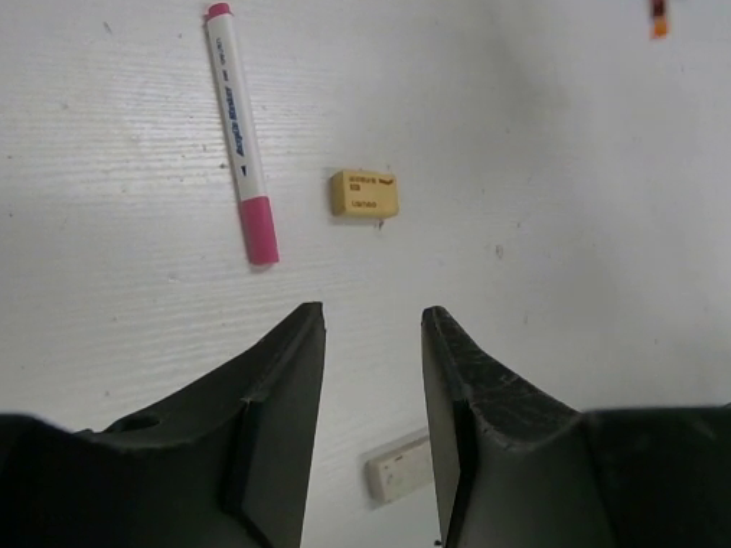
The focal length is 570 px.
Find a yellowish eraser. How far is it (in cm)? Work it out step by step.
Location: (364, 193)
Opposite edges: (329, 192), (398, 198)
Size in the image = √((398 − 329)² + (198 − 192)²) = 69 px
Physical size ≈ 3.6 cm
Depth = focal length × physical size ÷ size in the image = 570 × 3.6 ÷ 69 = 29.7 cm
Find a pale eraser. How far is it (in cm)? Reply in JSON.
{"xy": [400, 467], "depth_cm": 28.3}
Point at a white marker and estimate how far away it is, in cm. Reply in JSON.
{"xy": [241, 131], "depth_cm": 25.5}
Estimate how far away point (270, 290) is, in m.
0.261
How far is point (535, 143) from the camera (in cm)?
38.7
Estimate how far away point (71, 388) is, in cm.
21.0
